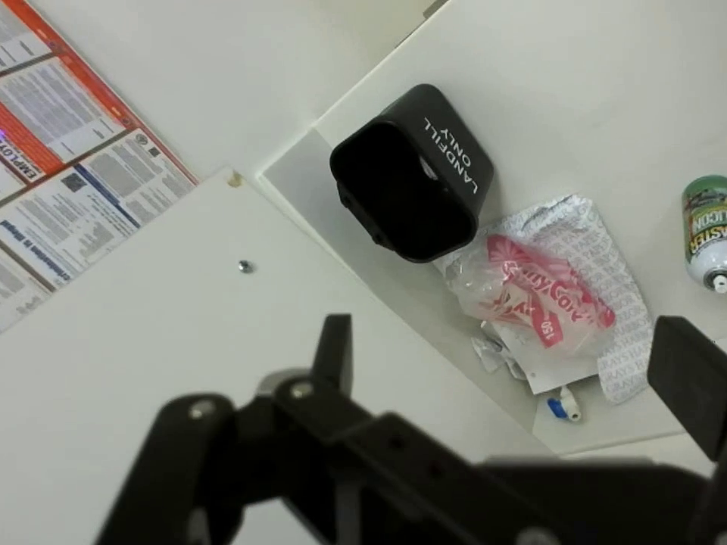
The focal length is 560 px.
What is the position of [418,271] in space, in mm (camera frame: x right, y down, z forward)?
(92, -2, 921)

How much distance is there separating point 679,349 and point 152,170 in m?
0.81

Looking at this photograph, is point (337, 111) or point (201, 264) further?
point (337, 111)

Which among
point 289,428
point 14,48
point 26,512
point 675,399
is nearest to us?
point 289,428

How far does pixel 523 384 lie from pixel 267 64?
68.6cm

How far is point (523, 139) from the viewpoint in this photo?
0.74 meters

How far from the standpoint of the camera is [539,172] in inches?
30.02

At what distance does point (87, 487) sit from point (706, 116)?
77.6 cm

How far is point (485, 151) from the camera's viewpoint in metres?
0.77

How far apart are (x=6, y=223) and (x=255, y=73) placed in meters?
0.39

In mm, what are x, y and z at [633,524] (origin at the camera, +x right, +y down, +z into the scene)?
(40, 37, 80)

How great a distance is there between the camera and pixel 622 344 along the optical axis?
82.8 centimetres

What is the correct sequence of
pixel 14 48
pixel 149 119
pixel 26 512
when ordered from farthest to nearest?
pixel 149 119, pixel 14 48, pixel 26 512

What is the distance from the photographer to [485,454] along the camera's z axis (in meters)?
0.88

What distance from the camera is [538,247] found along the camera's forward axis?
0.79 meters

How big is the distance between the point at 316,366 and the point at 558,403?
863mm

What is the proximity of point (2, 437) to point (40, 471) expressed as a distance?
1.73 inches

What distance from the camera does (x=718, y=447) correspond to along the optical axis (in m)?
0.12

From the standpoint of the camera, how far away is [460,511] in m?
0.07

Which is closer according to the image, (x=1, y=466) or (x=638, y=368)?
(x=1, y=466)

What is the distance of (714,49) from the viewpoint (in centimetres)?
59.6

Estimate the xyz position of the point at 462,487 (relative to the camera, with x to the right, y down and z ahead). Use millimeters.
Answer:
(14, 31, 80)

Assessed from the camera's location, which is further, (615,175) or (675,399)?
(615,175)
